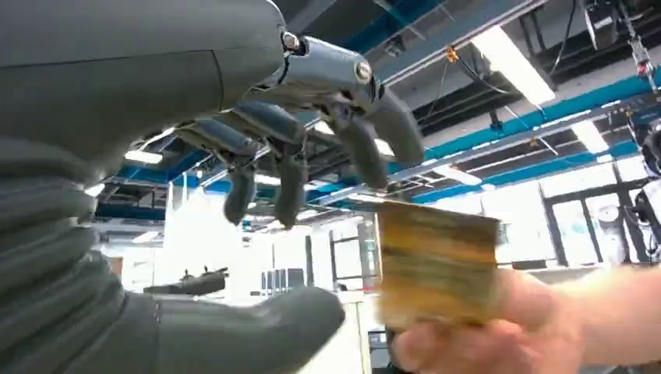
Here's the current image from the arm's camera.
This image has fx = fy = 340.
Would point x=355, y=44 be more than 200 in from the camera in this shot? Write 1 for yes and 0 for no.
0
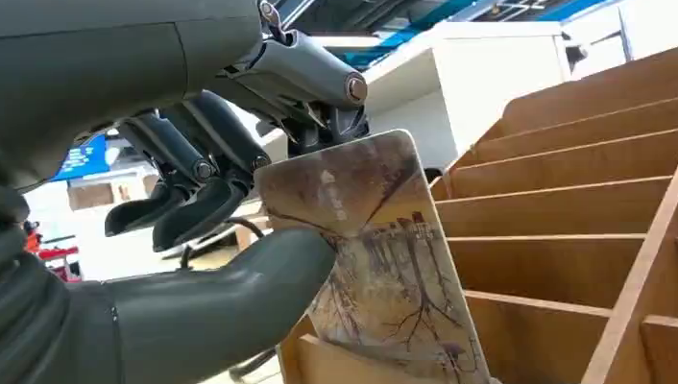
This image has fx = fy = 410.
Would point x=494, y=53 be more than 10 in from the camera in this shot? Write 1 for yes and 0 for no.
1
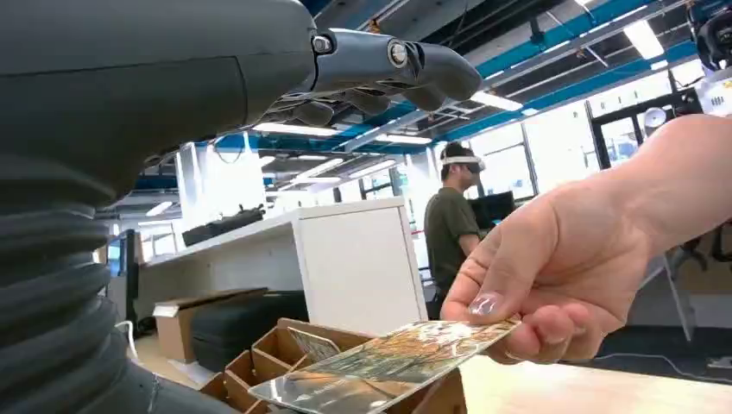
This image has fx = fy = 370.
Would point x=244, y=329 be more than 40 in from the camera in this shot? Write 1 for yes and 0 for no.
0
